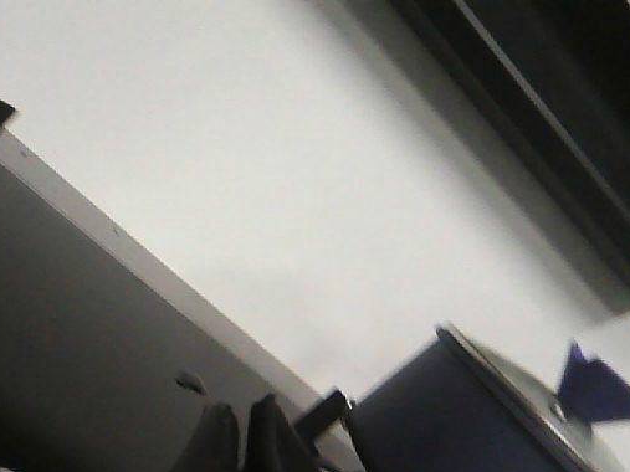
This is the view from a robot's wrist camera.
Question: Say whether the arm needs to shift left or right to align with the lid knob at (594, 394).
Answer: Right.

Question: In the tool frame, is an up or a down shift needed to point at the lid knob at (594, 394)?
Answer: Down.

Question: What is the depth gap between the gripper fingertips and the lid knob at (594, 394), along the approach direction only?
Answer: 19.9 centimeters.

